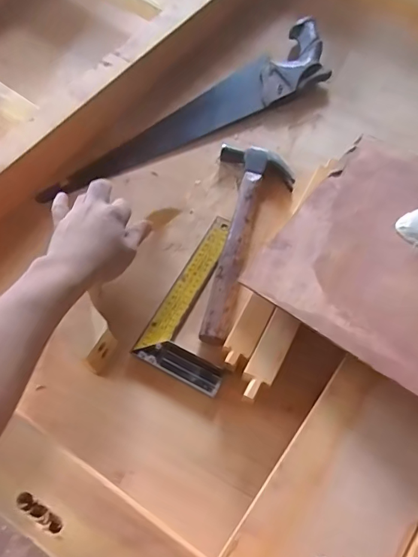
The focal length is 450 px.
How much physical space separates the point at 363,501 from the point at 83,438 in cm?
32.7

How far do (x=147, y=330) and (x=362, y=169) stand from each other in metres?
0.386

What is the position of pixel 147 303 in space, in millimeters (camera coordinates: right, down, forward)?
(-89, 36, 646)

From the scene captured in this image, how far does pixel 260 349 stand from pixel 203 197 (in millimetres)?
272

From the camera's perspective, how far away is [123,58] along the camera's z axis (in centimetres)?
72.2

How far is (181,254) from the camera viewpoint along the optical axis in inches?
26.66

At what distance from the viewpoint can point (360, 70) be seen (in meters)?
0.812

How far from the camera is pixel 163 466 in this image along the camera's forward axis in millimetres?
549

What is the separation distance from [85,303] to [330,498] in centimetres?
35.0

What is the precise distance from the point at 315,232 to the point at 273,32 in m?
0.455

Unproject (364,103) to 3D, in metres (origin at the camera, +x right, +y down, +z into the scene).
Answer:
(0.275, -0.309, 0.791)

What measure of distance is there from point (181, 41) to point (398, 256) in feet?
1.667

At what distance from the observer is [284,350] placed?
0.556m

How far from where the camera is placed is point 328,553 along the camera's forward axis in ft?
1.470

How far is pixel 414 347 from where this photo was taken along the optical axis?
50.2 cm

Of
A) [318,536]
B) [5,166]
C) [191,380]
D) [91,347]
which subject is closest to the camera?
[318,536]

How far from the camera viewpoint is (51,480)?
1.406 feet

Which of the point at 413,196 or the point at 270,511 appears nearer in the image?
the point at 270,511

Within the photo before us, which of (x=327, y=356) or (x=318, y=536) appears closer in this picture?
(x=318, y=536)

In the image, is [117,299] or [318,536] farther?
[117,299]

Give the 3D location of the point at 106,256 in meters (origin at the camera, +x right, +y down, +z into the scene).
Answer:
(-0.107, -0.024, 0.467)

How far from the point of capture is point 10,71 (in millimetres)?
821

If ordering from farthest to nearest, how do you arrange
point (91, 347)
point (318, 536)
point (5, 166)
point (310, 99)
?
point (310, 99) > point (5, 166) > point (91, 347) > point (318, 536)
